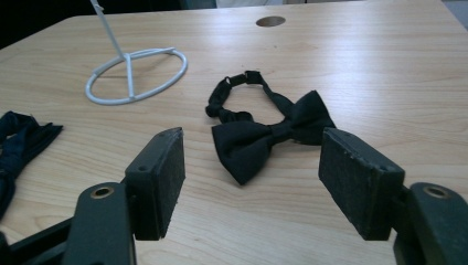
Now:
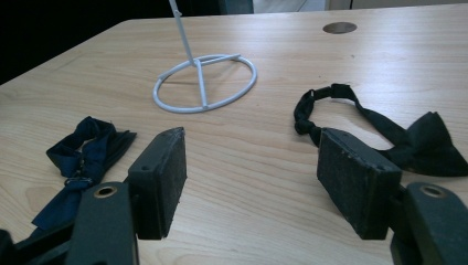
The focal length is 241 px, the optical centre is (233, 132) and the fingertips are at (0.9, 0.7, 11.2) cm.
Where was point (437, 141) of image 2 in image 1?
[314, 115]
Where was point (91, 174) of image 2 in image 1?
[6, 166]
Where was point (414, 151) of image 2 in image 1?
[291, 124]
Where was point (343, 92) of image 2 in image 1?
[255, 78]
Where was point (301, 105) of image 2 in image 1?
[217, 91]
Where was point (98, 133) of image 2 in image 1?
[17, 126]
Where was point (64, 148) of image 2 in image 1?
out of view
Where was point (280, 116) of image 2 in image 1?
[200, 103]
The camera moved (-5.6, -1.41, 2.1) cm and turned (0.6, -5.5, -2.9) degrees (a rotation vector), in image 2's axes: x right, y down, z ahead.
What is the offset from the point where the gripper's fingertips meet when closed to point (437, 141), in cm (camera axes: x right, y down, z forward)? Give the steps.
Match in image 1: (314, 115)
Lens distortion: small
Corrected for the turn = (314, 115) rotated by (-0.6, 5.5, 2.9) degrees = (341, 122)
Shift in x = 341 − 437 = -96 px
Pixels from centre = 341 − 233 = 108 px
Depth = (focal length × move right − pixels from centre × move ahead) / shift = (241 × (-5.6) − 108 × 2.1) / (-96) = (-1349.6 − 226.8) / (-96) = -1576.4 / (-96) = 16.4 cm
Right of the camera ≈ 14.1 cm
Down from the camera ≈ 0.7 cm
Offset = (right, down, depth) − fingertips = (14.1, 0.7, 16.4) − (0.9, 0.7, 11.2) = (13.2, 0.0, 5.2) cm
Between the fingers? no
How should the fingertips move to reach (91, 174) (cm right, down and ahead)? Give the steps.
Match in image 1: (6, 166)
Lens distortion: small
Corrected for the turn = (6, 166) rotated by (-0.6, 5.5, 2.9) degrees = (45, 156)
Shift in x = 45 − 91 = -46 px
Pixels from centre = 45 − 233 = -188 px
Depth = (focal length × move right − pixels from centre × move ahead) / shift = (241 × (-5.6) − (-188) × 2.1) / (-46) = (-1349.6 − (-394.8)) / (-46) = -954.8 / (-46) = 20.8 cm
Right of the camera ≈ -12.4 cm
Down from the camera ≈ 3.7 cm
Offset = (right, down, depth) − fingertips = (-12.4, 3.7, 20.8) − (0.9, 0.7, 11.2) = (-13.3, 3.0, 9.6) cm
Between the fingers? no
